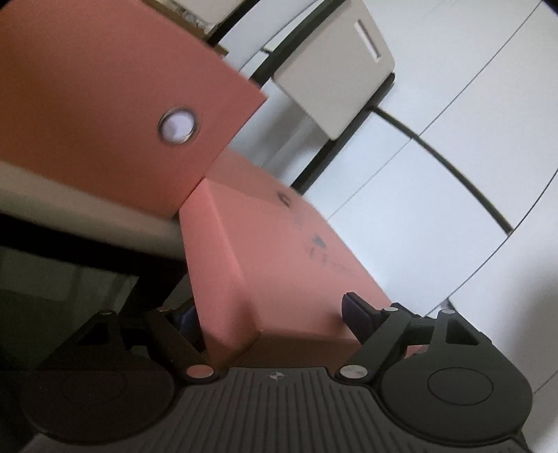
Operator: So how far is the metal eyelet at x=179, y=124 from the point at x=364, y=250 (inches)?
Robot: 22.1 in
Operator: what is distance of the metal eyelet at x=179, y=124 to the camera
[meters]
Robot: 0.136 m
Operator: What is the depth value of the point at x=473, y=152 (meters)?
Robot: 0.491 m
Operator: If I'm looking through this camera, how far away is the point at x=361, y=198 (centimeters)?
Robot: 65.3 cm
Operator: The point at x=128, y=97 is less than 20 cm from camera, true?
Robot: Yep
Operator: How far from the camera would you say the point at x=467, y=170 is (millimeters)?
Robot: 496 mm
